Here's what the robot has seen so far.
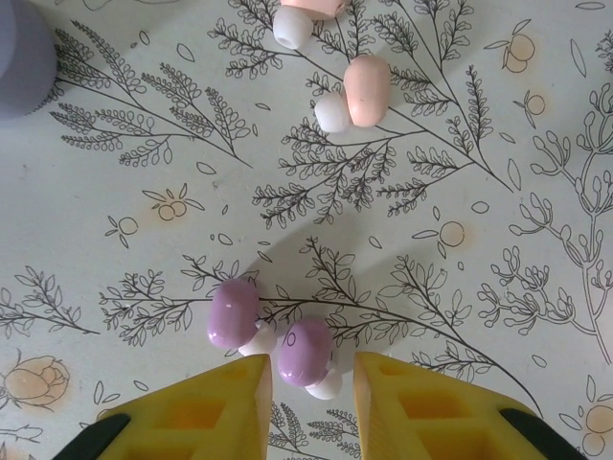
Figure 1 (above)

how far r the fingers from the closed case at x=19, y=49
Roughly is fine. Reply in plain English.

From the fingertips, the distance to the closed case at x=19, y=49 comes to 110 millimeters.

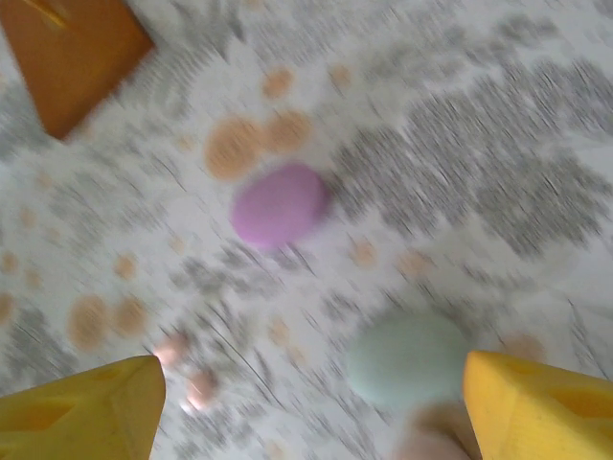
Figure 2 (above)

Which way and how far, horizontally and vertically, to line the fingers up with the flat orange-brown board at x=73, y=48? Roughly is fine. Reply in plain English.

The alignment correction needed for the flat orange-brown board at x=73, y=48 in the gripper's frame is 208 millimeters left and 79 millimeters up.

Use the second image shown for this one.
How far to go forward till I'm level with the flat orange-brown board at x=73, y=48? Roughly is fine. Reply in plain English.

The axial distance from the jaws to the flat orange-brown board at x=73, y=48 is 297 millimeters.

